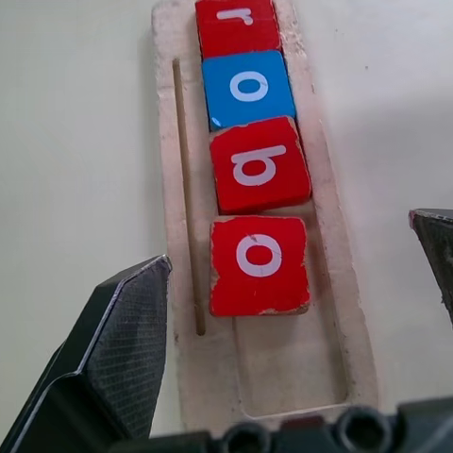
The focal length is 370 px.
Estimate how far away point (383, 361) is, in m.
0.12
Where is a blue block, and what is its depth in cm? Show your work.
Pixel: (248, 90)
Edges: (206, 95), (288, 81)
Apparent size = sqrt((288 - 206)^2 + (95 - 81)^2) = 83 px
Real size ≈ 3.0 cm
Distance from the camera = focal length * real size / apparent size = 370 * 3.0 / 83 = 13.4 cm
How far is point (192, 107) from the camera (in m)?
0.14
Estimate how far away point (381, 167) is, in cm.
13.8
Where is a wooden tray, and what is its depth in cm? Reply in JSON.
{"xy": [267, 368], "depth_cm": 11.0}
